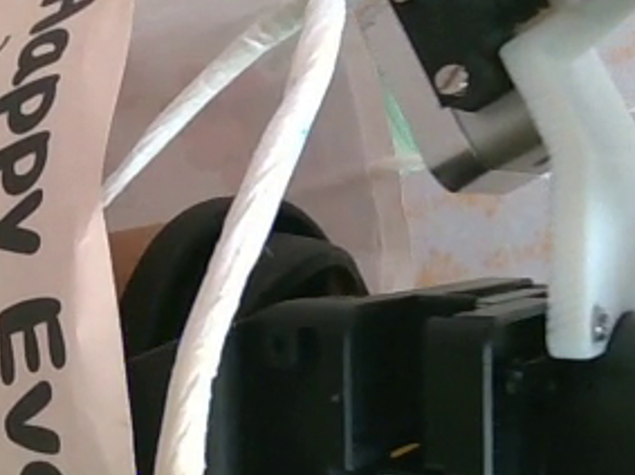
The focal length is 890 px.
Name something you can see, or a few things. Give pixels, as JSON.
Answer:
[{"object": "rope handle", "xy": [200, 357]}]

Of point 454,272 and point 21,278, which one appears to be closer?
point 21,278

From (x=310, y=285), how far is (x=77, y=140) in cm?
6.0

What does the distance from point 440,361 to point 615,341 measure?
3.7 cm

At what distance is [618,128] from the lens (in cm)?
16.1

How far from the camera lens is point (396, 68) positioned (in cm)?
16.3

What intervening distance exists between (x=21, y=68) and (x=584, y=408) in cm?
11.0

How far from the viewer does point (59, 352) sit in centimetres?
13.6

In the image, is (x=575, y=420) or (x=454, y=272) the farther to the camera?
(x=454, y=272)

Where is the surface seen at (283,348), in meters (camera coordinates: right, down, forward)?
(-0.005, 0.016, 0.132)

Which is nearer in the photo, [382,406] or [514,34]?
[382,406]

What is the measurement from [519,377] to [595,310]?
0.019 metres

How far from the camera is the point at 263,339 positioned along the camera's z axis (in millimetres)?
135

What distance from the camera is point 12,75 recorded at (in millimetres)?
154

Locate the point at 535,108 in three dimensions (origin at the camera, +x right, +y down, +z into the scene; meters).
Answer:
(0.034, -0.021, 0.151)

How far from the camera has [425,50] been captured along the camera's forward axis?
0.522 feet

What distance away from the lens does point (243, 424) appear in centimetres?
13.6

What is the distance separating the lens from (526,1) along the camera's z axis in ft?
0.495
